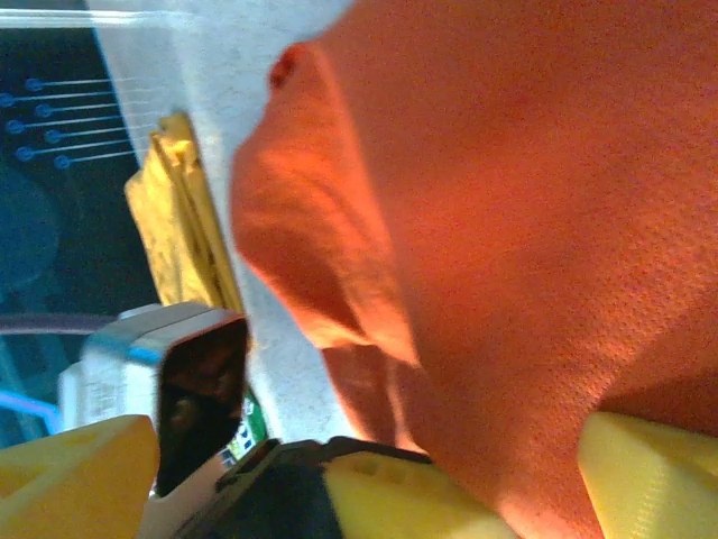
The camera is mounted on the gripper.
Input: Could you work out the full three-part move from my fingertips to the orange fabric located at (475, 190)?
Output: 2.7 cm to the right / 4.3 cm up / 3.8 cm forward
